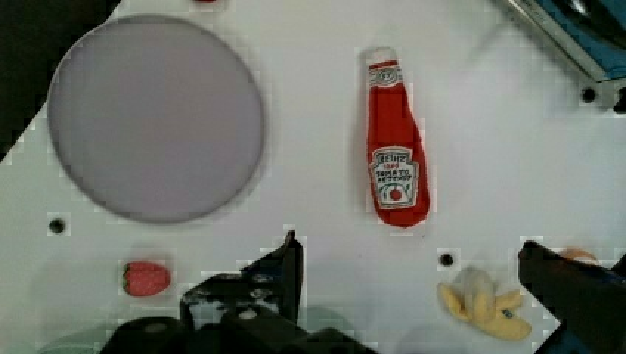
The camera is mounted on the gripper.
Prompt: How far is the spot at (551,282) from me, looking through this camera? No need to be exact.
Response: 0.15 meters

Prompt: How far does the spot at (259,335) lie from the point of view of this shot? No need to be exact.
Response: 0.09 meters

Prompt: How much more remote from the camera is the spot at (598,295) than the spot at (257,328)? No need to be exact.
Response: 0.03 meters

